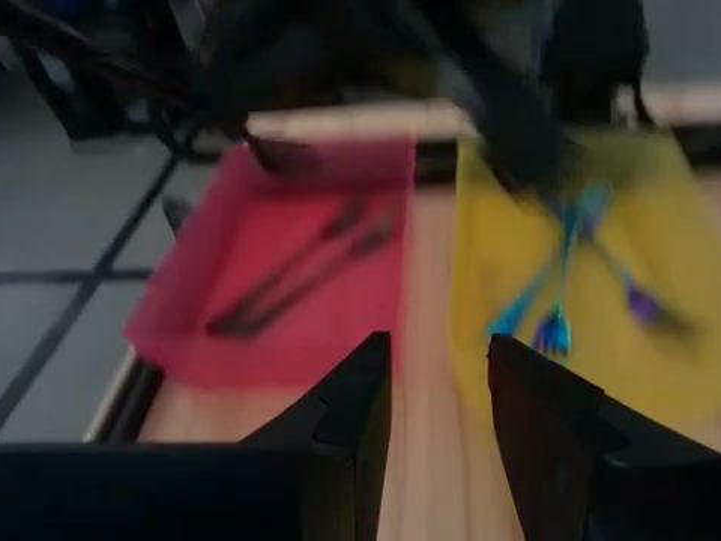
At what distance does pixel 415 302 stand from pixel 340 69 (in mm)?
264

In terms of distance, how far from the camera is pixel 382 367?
0.085 metres

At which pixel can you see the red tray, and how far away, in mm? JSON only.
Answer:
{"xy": [194, 286], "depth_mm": 415}

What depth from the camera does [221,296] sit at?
1.442 feet

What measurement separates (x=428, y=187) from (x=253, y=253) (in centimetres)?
19.3

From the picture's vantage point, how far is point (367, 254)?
450 mm

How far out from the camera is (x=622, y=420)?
0.211ft

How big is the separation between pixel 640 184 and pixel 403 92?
36.8 centimetres

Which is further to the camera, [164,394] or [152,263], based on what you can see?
[152,263]

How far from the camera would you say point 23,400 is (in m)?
1.485

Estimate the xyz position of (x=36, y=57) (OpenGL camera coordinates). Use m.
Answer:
(-1.553, 1.027, -2.496)

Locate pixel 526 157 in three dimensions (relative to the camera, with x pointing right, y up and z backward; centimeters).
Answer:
(4.4, 3.0, -12.6)

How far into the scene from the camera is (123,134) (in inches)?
106.57

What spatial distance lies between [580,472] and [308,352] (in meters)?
0.265

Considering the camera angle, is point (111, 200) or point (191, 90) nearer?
point (191, 90)

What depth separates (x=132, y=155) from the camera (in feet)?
8.248

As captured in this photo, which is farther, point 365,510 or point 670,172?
point 670,172

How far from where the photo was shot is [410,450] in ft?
1.020
